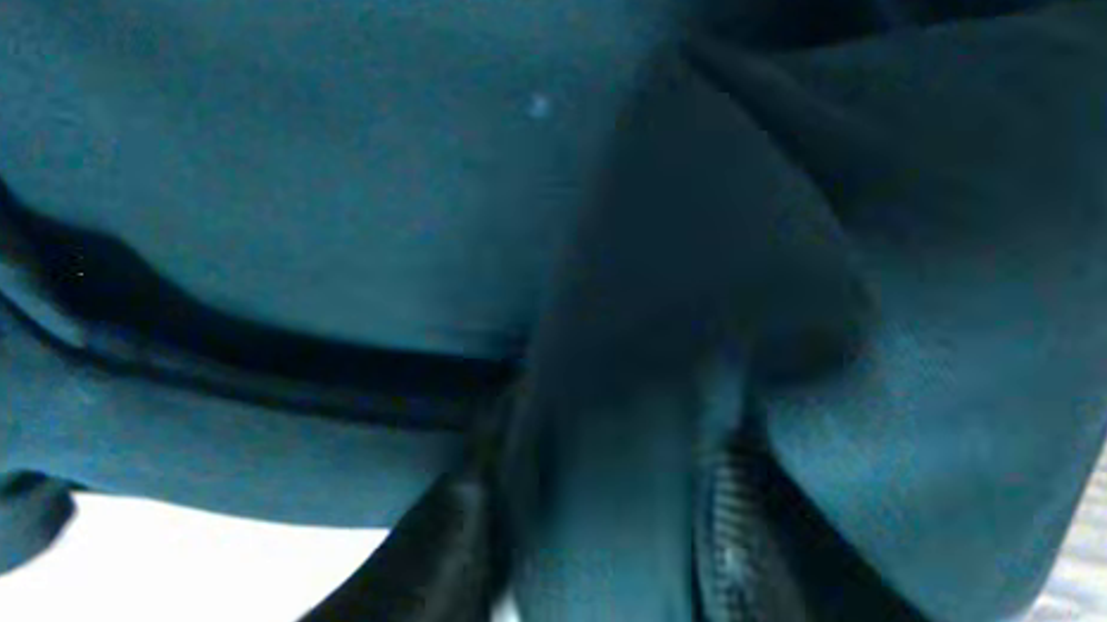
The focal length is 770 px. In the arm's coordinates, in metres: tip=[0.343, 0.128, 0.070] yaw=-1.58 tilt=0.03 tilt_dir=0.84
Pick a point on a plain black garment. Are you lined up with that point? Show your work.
Plain black garment: pixel (212, 124)
Spot straight below the gripper: (618, 235)
Offset right in the image ≈ -0.082 m
Offset up in the image ≈ 0.024 m
Image right, in the arm's axes = (cos(yaw), sin(yaw)) = (cos(-1.58), sin(-1.58)) = (-0.009, -1.000)
Image up, in the arm's axes = (-sin(yaw), cos(yaw)) = (1.000, -0.009)
Move = offset right · image right + offset up · image up = -0.082 · (-0.009, -1.000) + 0.024 · (1.000, -0.009) = (0.025, 0.082) m
New position = tip + move = (0.343, 0.128) + (0.025, 0.082) = (0.368, 0.210) m
Distance to move = √(0.025² + 0.082²) = 0.086 m
Lined up (within 0.02 m)? 0.086 ≥ 0.02, so no
